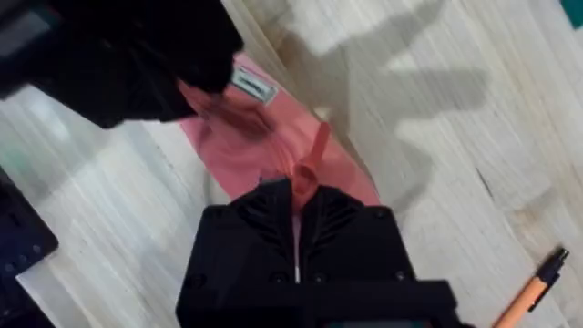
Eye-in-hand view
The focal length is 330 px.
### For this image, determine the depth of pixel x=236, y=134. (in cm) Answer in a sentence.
The estimated depth of pixel x=236, y=134 from the camera is 22.0cm.

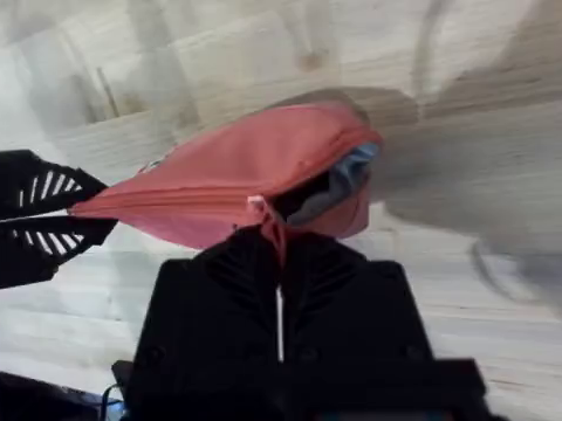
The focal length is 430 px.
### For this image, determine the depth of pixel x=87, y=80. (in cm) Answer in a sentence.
The estimated depth of pixel x=87, y=80 from the camera is 39.1cm.

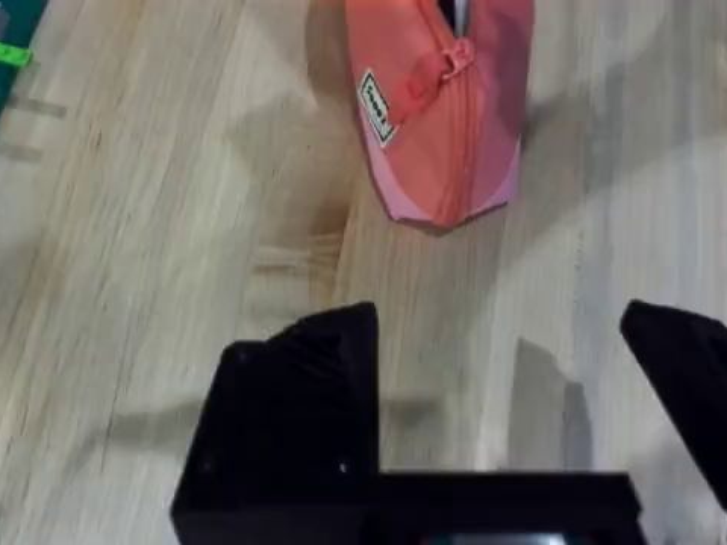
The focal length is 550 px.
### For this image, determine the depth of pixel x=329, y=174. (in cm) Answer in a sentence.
The estimated depth of pixel x=329, y=174 from the camera is 32.3cm.

